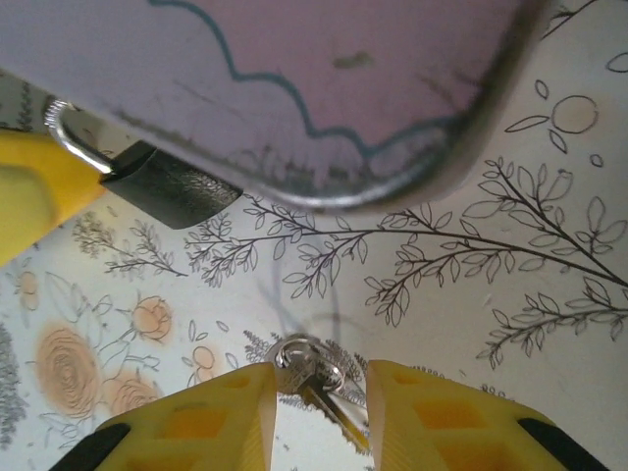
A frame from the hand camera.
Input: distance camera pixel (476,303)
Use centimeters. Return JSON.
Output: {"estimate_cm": 9.9}
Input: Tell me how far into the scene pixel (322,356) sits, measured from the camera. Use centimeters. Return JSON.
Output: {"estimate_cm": 11.7}
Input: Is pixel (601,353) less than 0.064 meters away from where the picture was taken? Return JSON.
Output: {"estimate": false}
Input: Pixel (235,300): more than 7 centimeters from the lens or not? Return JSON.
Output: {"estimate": true}
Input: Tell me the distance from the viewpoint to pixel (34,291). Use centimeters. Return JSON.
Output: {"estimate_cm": 16.8}
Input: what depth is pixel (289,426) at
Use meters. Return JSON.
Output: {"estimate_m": 0.122}
